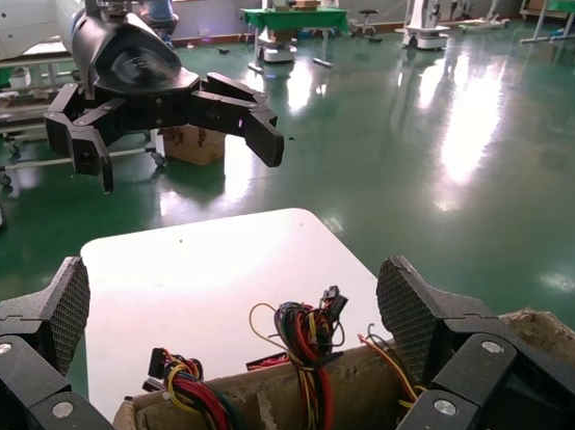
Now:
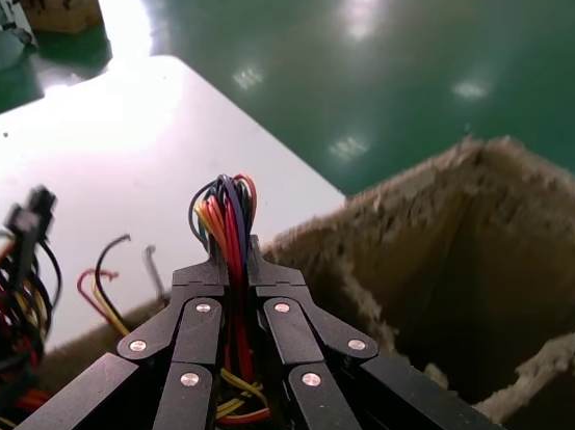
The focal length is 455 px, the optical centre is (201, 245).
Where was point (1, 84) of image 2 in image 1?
[133, 192]
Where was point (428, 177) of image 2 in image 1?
[506, 321]
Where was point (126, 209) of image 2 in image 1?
[269, 312]
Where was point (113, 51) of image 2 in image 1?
[230, 185]
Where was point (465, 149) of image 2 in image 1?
[526, 312]
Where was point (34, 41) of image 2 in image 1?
[166, 164]
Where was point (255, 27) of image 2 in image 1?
[355, 189]
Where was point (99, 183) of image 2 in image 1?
[249, 290]
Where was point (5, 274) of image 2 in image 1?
[326, 314]
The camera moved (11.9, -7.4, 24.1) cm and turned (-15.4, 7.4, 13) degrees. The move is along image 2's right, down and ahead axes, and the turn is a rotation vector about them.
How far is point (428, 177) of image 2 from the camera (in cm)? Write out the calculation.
Match in image 1: (506, 321)
Lens distortion: small
Without the rotation = (506, 321) rotated by (15.4, -7.4, -13) degrees = (425, 138)
Parallax in y = 138 − 177 = -39 px
Pixels from centre = 138 − 245 = -107 px
Depth = (focal length × move down − pixels from centre × move ahead) / parallax = (455 × (-7.4) − (-107) × 24.1) / (-39) = (-3367 − (-2578.7)) / (-39) = -788.3 / (-39) = 20.2 cm
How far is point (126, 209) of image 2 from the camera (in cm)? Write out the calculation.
Match in image 1: (269, 312)
Lens distortion: small
Without the rotation = (269, 312) rotated by (15.4, -7.4, -13) degrees = (209, 180)
Parallax in x = 209 − 126 = 83 px
Pixels from centre = 209 − 201 = 8 px
Depth = (focal length × move right − pixels from centre × move ahead) / parallax = (455 × 11.9 − 8 × 24.1) / 83 = (5414.5 − 192.8) / 83 = 5221.7 / 83 = 62.9 cm
